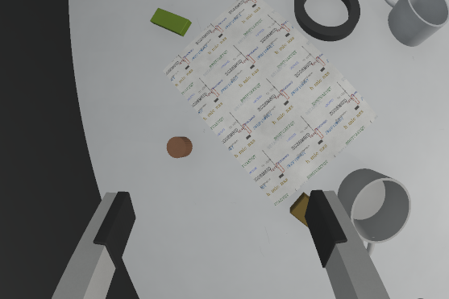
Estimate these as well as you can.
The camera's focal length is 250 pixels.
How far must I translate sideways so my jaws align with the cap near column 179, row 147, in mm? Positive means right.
-61
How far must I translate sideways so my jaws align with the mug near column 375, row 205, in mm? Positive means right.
240
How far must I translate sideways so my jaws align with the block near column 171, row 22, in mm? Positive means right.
-84
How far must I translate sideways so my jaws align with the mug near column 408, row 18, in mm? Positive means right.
264
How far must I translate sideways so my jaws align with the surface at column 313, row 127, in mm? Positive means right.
141
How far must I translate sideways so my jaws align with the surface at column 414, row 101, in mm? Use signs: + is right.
307
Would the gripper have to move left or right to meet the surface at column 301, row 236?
right
